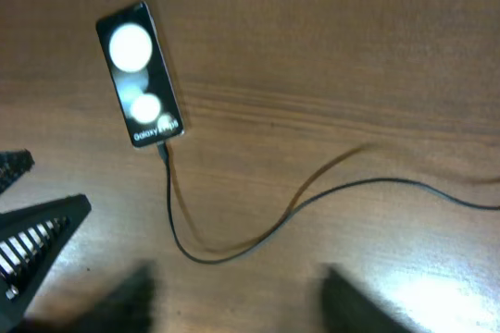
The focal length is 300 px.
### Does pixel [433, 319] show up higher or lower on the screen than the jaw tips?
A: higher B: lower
B: lower

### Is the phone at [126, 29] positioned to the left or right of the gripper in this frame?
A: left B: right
A: left

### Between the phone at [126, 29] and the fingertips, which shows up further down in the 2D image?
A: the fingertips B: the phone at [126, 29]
A: the fingertips

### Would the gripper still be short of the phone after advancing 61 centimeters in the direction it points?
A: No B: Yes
A: No

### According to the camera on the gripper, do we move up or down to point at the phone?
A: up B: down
A: up

